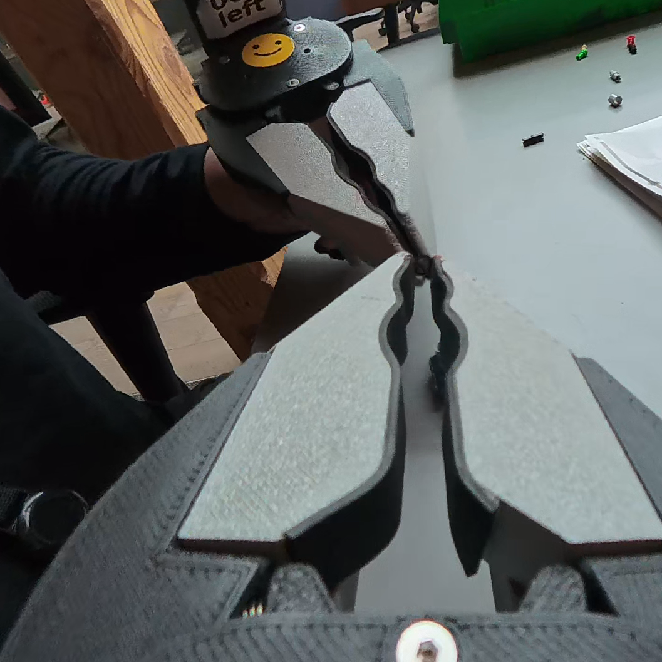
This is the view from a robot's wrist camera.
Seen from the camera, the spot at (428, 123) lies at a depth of 46.3cm.
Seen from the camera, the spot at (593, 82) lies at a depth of 39.9cm.
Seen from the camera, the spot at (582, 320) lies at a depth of 22.1cm.
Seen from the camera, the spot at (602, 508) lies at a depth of 6.4cm.
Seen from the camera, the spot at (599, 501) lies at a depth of 6.5cm.
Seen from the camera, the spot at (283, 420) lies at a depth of 8.5cm.
